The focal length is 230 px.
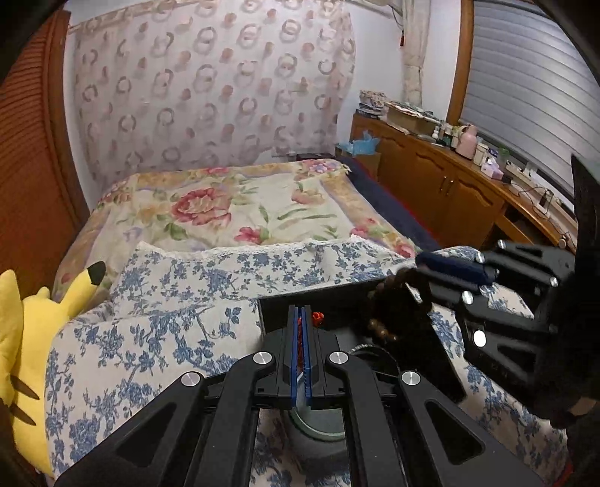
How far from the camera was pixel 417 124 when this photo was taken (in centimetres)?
126.1

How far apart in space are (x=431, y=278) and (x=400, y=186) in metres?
1.650

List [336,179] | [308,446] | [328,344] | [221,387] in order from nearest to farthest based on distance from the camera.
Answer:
[221,387], [328,344], [308,446], [336,179]

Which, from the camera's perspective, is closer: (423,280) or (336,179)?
(423,280)

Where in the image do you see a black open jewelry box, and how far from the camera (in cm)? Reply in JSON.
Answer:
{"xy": [330, 300], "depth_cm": 18.9}

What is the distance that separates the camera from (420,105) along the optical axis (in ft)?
4.826

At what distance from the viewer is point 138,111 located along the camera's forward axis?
45.30 inches

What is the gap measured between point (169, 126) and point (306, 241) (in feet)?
4.959

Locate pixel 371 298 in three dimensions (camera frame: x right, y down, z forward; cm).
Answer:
(6.4, 3.8, 19.7)

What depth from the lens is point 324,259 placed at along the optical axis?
1.991ft

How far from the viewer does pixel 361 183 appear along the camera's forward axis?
1.114 meters

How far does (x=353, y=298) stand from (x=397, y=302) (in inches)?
1.61

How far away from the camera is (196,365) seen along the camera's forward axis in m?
0.173

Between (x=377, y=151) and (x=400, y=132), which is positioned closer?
(x=400, y=132)

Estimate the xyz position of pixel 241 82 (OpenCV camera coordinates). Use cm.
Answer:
(-44.1, -129.5, 134.0)

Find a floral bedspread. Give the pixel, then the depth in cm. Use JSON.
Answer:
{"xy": [244, 210], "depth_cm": 85.7}

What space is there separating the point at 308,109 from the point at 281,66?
45.3 cm

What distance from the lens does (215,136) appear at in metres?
1.560

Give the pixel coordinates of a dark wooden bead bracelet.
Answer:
[390, 311]

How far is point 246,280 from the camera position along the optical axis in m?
0.526

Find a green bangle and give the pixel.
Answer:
(319, 427)

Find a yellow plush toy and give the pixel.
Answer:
[23,360]
